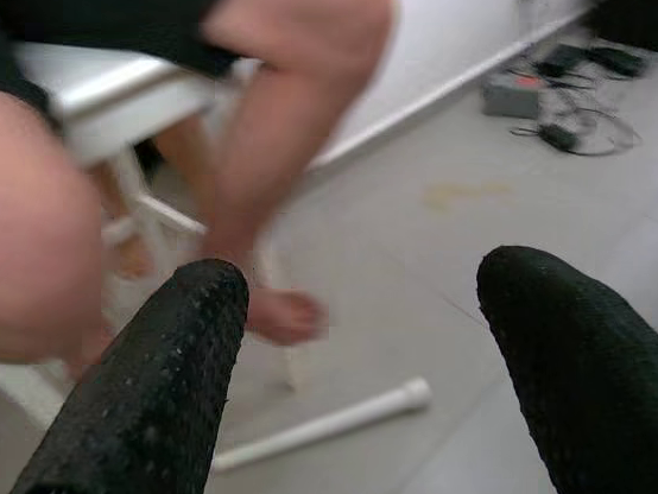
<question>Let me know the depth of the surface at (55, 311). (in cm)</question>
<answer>The surface at (55, 311) has a depth from the camera of 22.3 cm.</answer>
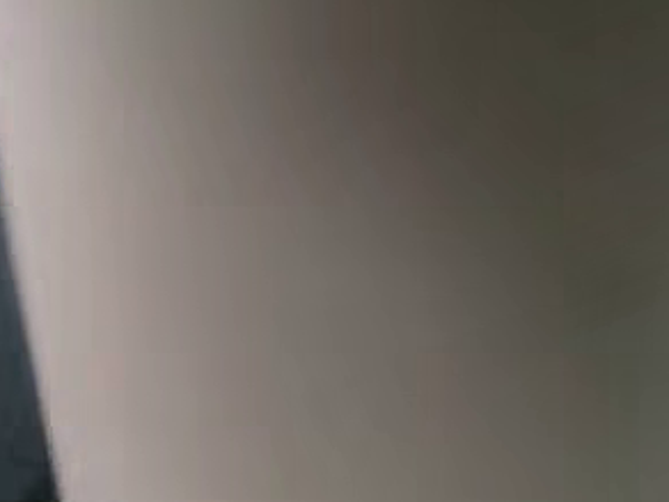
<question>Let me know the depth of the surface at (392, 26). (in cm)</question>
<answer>The surface at (392, 26) has a depth from the camera of 4.3 cm.</answer>
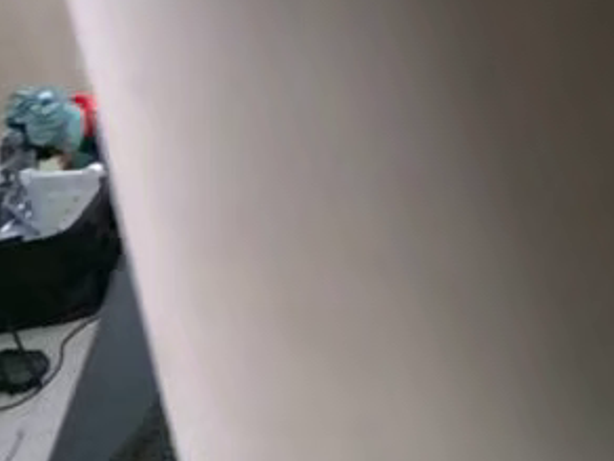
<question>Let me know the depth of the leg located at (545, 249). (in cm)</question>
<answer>The leg located at (545, 249) has a depth from the camera of 4.3 cm.</answer>
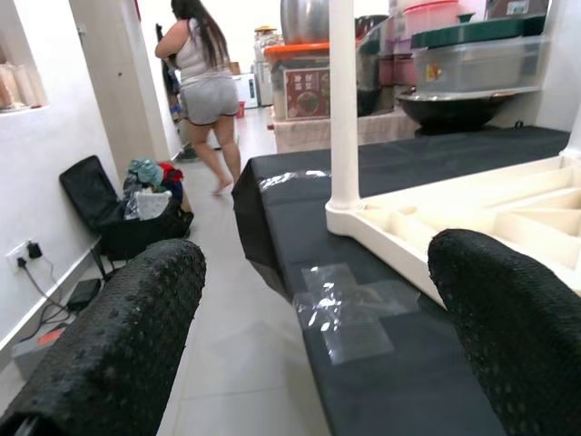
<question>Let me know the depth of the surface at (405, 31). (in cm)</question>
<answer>The surface at (405, 31) has a depth from the camera of 138.3 cm.</answer>
